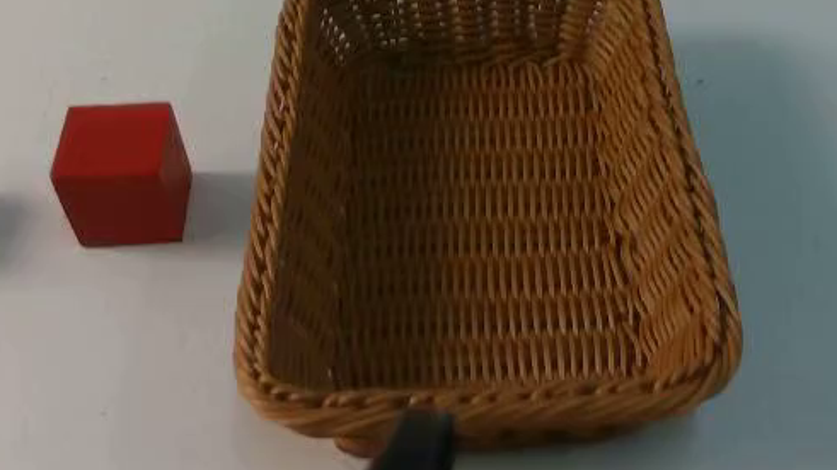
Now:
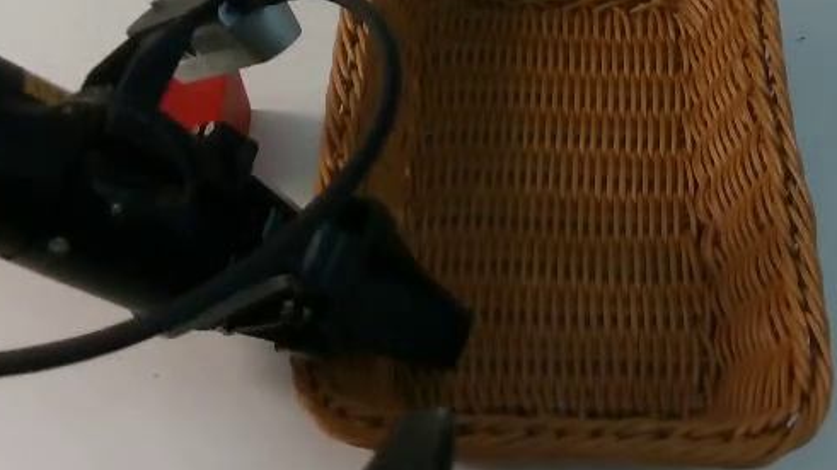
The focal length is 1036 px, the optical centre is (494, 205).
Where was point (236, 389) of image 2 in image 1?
[181, 413]
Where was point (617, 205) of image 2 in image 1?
[541, 226]
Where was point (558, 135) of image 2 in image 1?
[482, 171]
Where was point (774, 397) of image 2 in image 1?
[690, 354]
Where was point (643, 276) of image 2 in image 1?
[569, 285]
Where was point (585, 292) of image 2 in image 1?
[515, 301]
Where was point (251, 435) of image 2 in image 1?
[197, 454]
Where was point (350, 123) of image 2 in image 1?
[284, 155]
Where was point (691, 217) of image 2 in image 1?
[609, 230]
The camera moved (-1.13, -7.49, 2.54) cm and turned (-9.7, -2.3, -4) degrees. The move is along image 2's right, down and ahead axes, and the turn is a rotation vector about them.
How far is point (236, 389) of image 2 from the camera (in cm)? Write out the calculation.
Match in image 1: (181, 413)
Lens distortion: small
Without the rotation = (181, 413) rotated by (9.7, 2.3, 4) degrees = (224, 214)
Parallax in y = 214 - 389 = -175 px
Pixels from centre = 214 - 205 = 9 px
Depth = (focal length * move down - pixels from centre * move ahead) / parallax = (1036 * (-7.49) - 9 * 2.54) / (-175) = (-7759.64 - 22.86) / (-175) = -7782.5 / (-175) = 44.5 cm
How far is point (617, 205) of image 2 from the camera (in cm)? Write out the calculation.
Match in image 1: (541, 226)
Lens distortion: small
Without the rotation = (541, 226) rotated by (9.7, 2.3, 4) degrees = (588, 54)
Parallax in y = 54 - 205 = -151 px
Pixels from centre = 54 - 205 = -151 px
Depth = (focal length * move down - pixels from centre * move ahead) / parallax = (1036 * (-7.49) - (-151) * 2.54) / (-151) = (-7759.64 - (-383.54)) / (-151) = -7376.1 / (-151) = 48.8 cm
